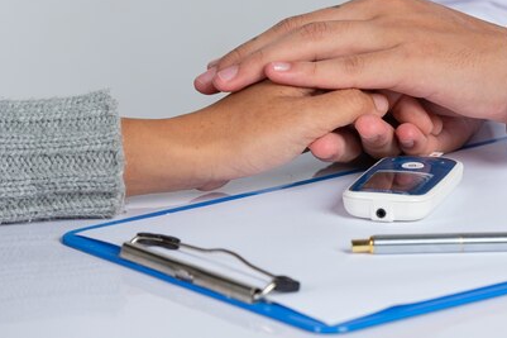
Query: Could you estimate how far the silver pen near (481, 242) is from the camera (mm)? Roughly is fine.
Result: Roughly 895mm.
